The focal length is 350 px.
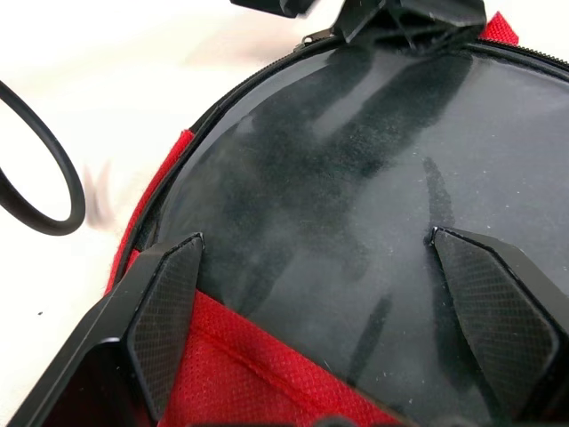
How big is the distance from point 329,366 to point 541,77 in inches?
5.13

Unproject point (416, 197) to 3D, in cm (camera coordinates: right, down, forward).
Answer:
(4.3, -0.5, 11.2)

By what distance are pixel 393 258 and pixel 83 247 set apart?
108 millimetres

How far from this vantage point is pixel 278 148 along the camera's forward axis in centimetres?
12.3

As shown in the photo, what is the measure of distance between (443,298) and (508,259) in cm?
2.6

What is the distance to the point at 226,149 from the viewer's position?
0.402ft

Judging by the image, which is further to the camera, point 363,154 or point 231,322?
point 363,154

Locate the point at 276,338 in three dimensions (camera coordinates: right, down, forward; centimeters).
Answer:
(-0.1, 3.3, 9.2)

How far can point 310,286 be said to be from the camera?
0.325 feet

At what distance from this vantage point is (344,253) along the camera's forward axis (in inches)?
4.08

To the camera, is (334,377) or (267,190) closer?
(334,377)

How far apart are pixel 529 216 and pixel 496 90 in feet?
0.175

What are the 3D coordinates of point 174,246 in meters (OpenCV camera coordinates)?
(-0.026, 0.008, 0.088)

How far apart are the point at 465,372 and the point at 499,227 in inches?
1.76

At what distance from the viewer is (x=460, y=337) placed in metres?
0.089

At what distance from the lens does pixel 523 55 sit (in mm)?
136

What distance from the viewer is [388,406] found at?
0.269 feet

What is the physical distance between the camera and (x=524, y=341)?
0.065 m

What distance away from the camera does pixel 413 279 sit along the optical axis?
0.323 ft

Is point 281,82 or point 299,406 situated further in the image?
point 281,82

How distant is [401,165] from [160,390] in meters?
0.096
